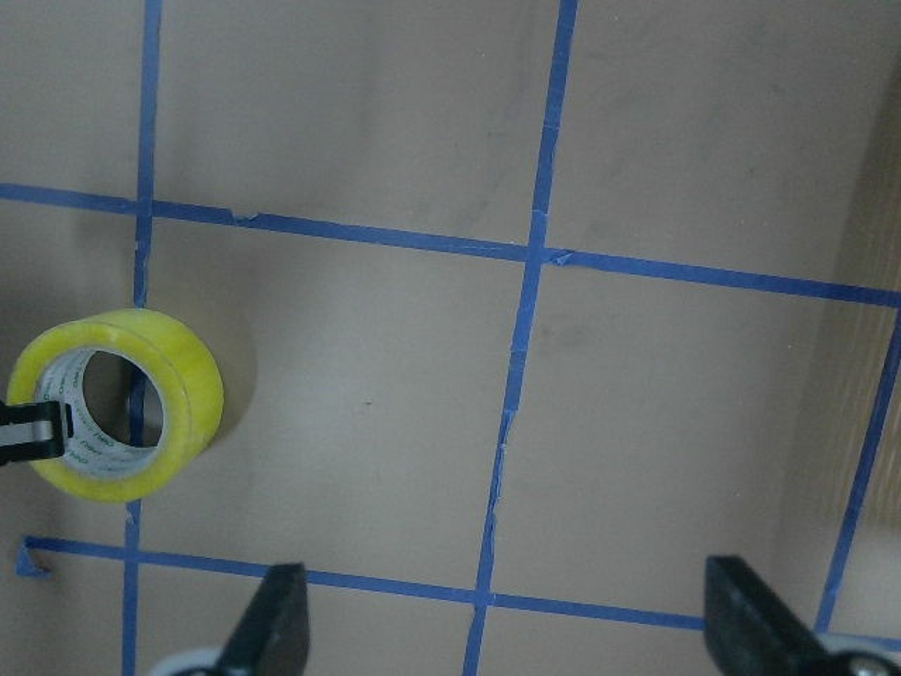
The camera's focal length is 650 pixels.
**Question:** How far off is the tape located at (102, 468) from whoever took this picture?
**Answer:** I'd estimate 0.405 metres.

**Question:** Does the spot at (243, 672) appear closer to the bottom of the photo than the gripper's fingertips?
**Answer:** Yes.

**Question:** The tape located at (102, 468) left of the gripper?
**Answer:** yes

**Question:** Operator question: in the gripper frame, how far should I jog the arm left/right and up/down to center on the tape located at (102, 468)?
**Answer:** Go 0.232 metres to the left and 0.047 metres down.

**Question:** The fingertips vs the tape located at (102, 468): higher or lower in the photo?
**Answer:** The fingertips are lower in the photo.

